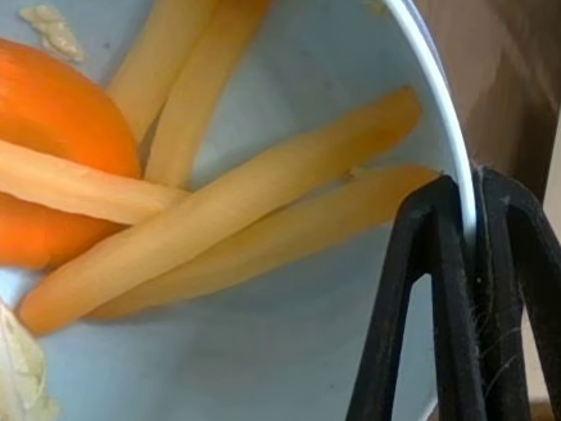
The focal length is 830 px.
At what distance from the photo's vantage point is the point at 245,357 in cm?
18.1

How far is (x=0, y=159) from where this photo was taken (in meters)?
0.160

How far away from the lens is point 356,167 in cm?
15.3

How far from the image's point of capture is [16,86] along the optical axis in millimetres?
163

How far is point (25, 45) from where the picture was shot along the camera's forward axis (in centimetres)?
17.7

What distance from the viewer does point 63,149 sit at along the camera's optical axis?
165 millimetres

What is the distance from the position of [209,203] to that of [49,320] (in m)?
0.046

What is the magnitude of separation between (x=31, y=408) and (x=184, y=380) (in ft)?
0.101

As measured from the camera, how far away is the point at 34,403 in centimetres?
17.4

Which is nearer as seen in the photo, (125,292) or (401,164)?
(401,164)

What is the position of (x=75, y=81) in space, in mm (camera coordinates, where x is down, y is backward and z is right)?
(-25, -167, -39)

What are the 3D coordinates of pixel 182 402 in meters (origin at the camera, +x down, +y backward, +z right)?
(0.041, -0.179, -0.020)

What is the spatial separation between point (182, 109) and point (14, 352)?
0.199ft

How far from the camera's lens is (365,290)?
0.167m

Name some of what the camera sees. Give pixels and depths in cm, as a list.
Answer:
- scraps [140,167]: 17.2 cm

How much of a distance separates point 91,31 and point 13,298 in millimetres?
59
